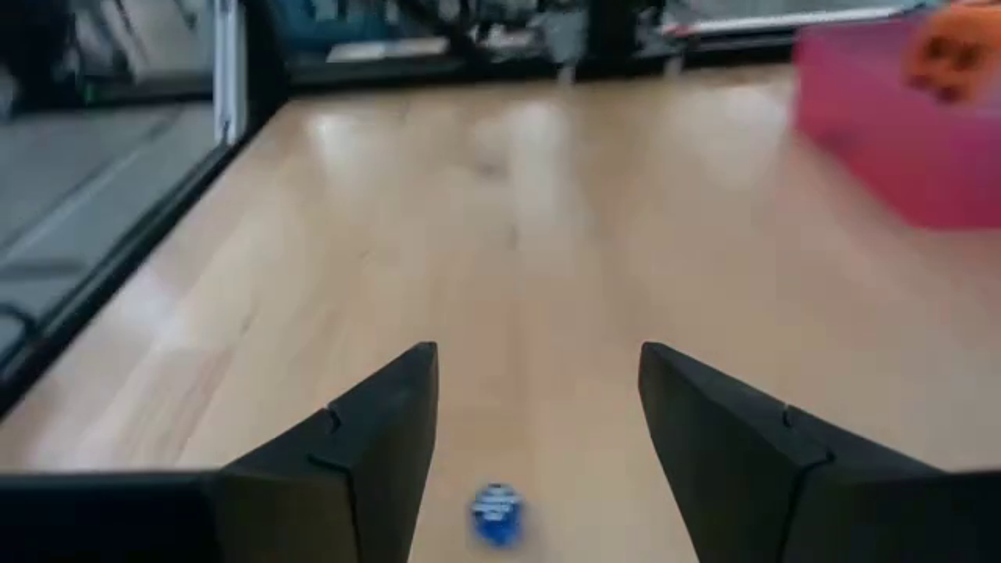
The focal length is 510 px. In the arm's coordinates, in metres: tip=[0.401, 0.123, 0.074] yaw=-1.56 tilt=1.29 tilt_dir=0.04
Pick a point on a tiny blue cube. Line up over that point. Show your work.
Tiny blue cube: at (498, 499)
Spot straight below the gripper: (559, 555)
Error right in the picture ≈ -0.019 m
Error up in the picture ≈ 0.011 m
Picture right, in the arm's axes = (cos(yaw), sin(yaw)) = (cos(-1.56), sin(-1.56)) = (0.011, -1.000)
Picture up, in the arm's axes = (-sin(yaw), cos(yaw)) = (1.000, 0.011)
Move = error right × picture right + error up × picture up = -0.019 × (0.011, -1.000) + 0.011 × (1.000, 0.011) = (0.011, 0.019) m
Target = tip + move = (0.401, 0.123) + (0.011, 0.019) = (0.412, 0.142) m
Length of the move = √(0.011² + 0.019²) = 0.022 m
Lined up already (within 0.02 m)? 0.022 ≥ 0.02, so no
